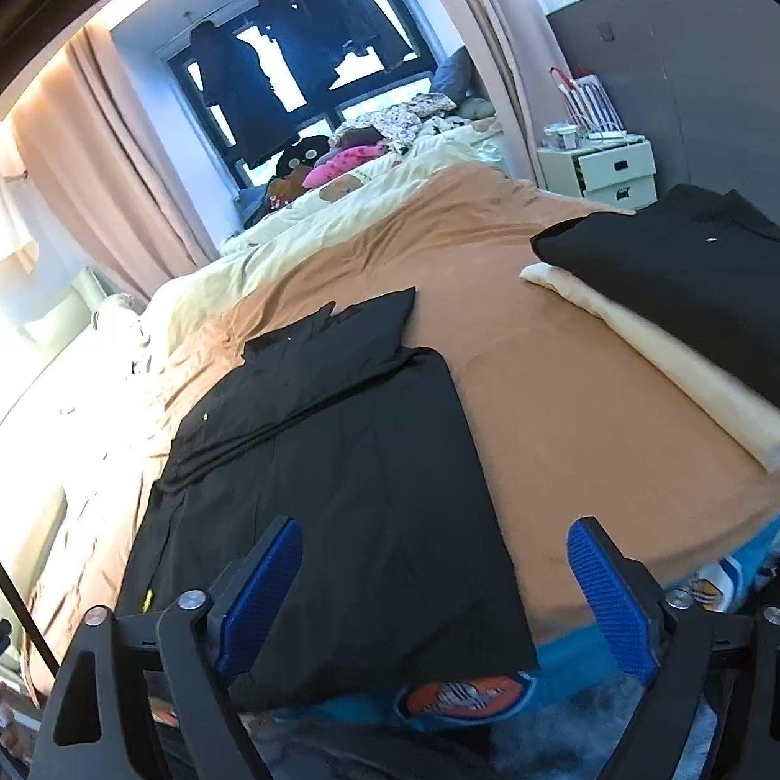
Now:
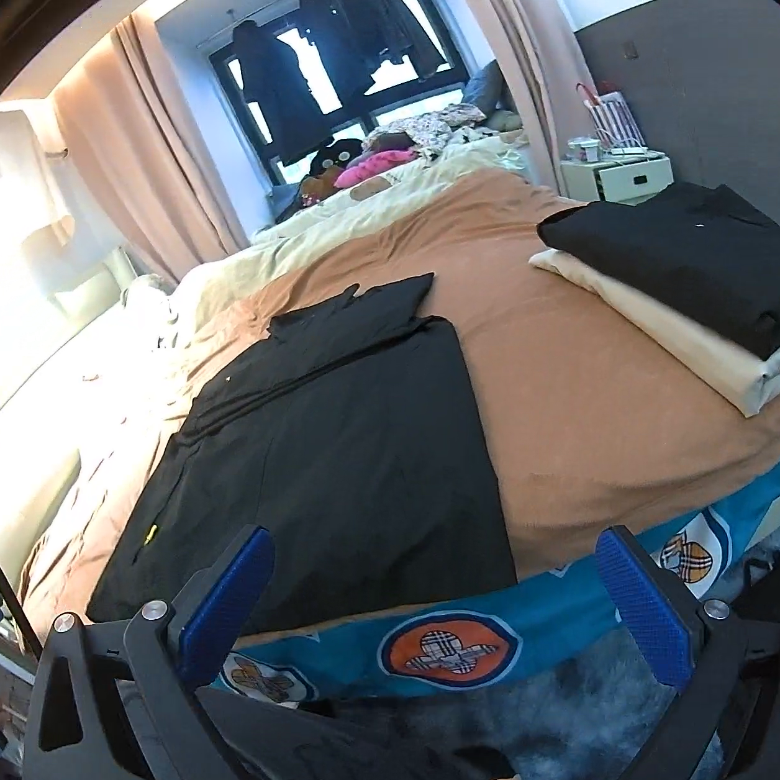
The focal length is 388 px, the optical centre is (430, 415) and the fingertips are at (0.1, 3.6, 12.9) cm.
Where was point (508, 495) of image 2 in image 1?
[524, 574]
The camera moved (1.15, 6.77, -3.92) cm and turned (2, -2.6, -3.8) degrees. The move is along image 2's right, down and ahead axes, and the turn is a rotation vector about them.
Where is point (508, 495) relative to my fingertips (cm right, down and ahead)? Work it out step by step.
In image 1: (524, 574)
Lens distortion: too large to triangulate
Depth by eye ≈ 30.4 cm
Right of the camera ≈ 6.4 cm
Down from the camera ≈ 6.4 cm
From the fingertips = (right, down, depth) - fingertips = (6.4, 6.4, 30.4) - (0.1, 3.6, 12.9) = (6.3, 2.8, 17.5) cm
Would the fingertips close on that exact spot? no
